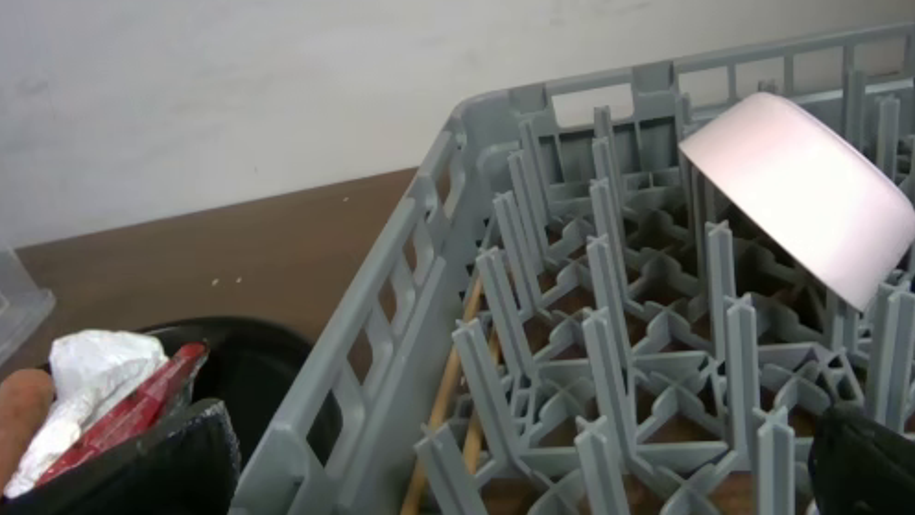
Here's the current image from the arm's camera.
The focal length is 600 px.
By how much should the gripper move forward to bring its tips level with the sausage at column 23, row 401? 23.0 cm
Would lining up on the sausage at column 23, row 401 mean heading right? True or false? False
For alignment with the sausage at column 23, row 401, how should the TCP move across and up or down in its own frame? Left: 32.6 cm / down: 20.3 cm
